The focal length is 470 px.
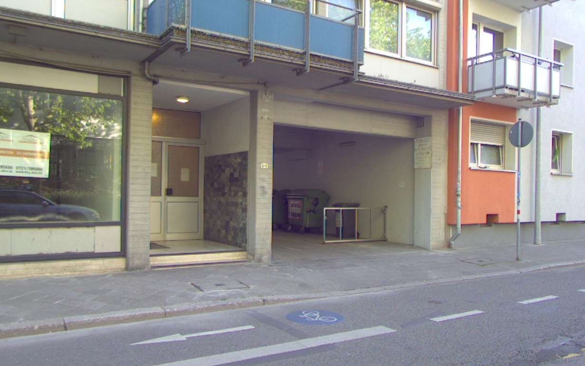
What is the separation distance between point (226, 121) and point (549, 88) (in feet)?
29.5

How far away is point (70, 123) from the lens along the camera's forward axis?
11.5m

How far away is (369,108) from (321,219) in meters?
4.86

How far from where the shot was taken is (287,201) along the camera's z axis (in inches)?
634

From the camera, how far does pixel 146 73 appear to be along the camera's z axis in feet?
26.4

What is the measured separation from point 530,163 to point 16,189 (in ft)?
63.4

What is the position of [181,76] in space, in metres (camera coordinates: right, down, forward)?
(-2.09, -1.92, 8.60)

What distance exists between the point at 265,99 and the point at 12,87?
463 centimetres

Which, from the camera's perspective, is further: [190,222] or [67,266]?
[190,222]

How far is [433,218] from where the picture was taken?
12524 mm

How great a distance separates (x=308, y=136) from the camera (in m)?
16.7

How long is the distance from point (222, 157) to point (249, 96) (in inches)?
62.4

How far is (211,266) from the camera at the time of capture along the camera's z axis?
27.6ft

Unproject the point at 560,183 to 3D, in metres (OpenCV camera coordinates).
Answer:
(8.61, 0.02, 15.82)

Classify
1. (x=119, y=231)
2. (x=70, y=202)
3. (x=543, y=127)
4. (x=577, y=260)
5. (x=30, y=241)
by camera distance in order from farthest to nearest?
(x=543, y=127) → (x=70, y=202) → (x=577, y=260) → (x=119, y=231) → (x=30, y=241)

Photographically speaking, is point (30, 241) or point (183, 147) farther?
point (183, 147)

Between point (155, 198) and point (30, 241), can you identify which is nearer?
point (30, 241)

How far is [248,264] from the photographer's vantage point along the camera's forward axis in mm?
8736

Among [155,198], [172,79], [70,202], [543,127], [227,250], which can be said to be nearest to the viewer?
[172,79]

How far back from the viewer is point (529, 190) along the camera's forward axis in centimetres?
1478

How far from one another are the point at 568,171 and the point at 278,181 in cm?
990

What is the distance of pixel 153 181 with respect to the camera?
10.7 metres

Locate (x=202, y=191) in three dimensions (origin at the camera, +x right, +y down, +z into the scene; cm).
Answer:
(-220, 20, 1123)
